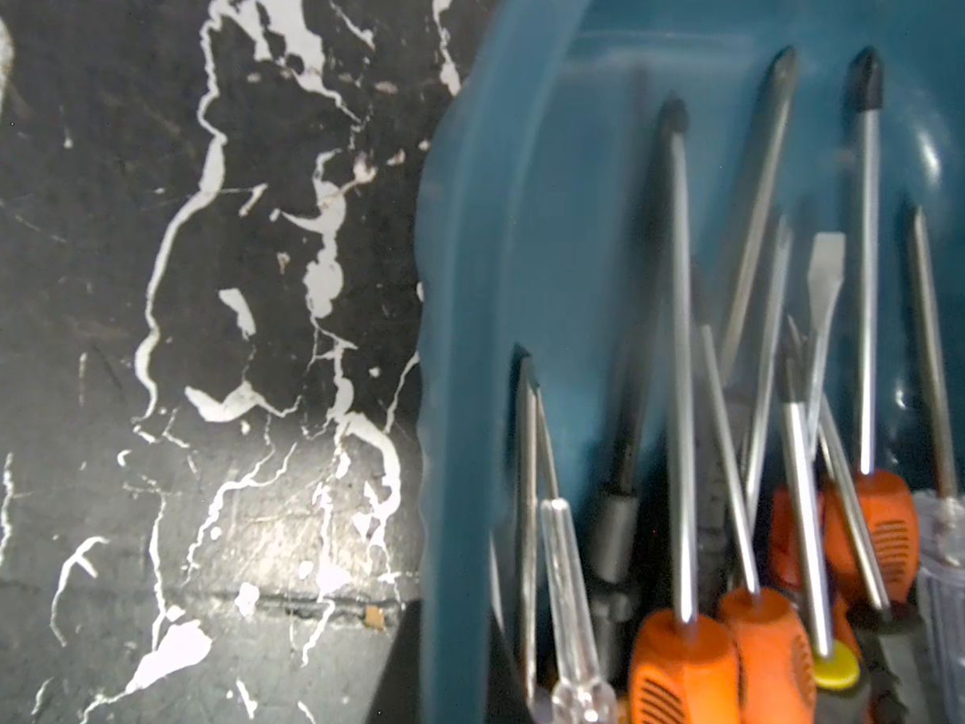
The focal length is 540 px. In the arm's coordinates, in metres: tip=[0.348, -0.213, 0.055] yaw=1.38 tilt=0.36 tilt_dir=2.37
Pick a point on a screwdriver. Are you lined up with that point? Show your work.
Screwdriver: at (686, 711)
Going straight down, the gripper lands at: (423, 509)
Gap right in the image ≈ 0.052 m
Gap up in the image ≈ -0.032 m
Image right, in the arm's axes = (cos(yaw), sin(yaw)) = (cos(1.38), sin(1.38)) = (0.190, 0.982)
Image up, in the arm's axes = (-sin(yaw), cos(yaw)) = (-0.982, 0.190)
Move = gap right * image right + gap up * image up = 0.052 * (0.190, 0.982) + (-0.032) * (-0.982, 0.190) = (0.041, 0.045) m
New position = tip + move = (0.348, -0.213) + (0.041, 0.045) = (0.389, -0.168) m
Distance to move = sqrt(0.041^2 + 0.045^2) = 0.061 m
Lined up (within 0.02 m)? 0.061 >= 0.02, so no
